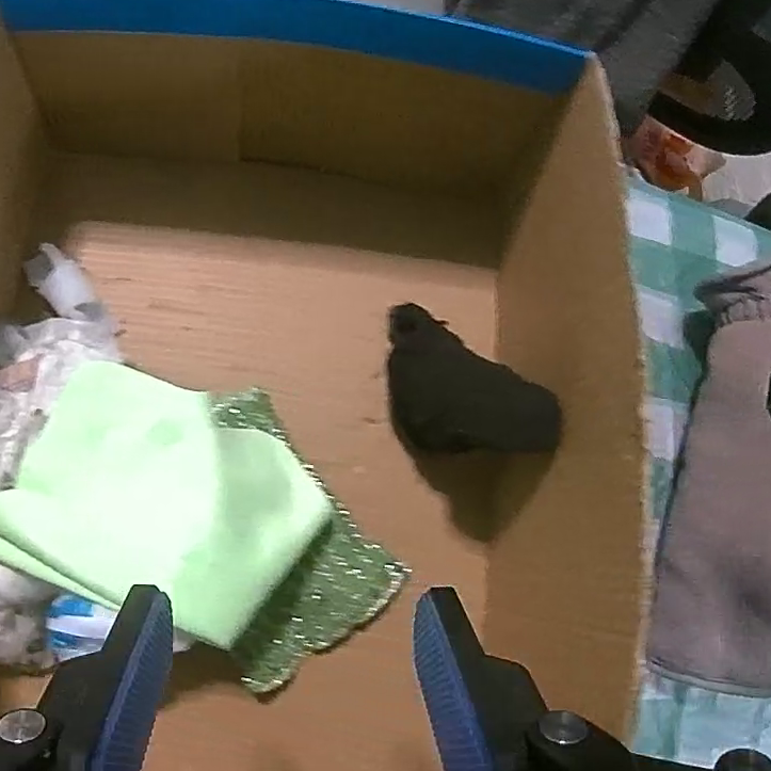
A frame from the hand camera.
1. Would a gripper entering from the right border of the photo reach the blue-rimmed brown cardboard box at <259, 173> sooner than one entering from the left border?
No.
2. To centre the long grey fuzzy sock at <751, 615> in view, should the wrist camera pan left or right?
Right.
3. In a 1x2 grid whose cells are indexed by increasing x, which cell contains the long grey fuzzy sock at <751, 615>, column 1 or column 0?
Column 1.
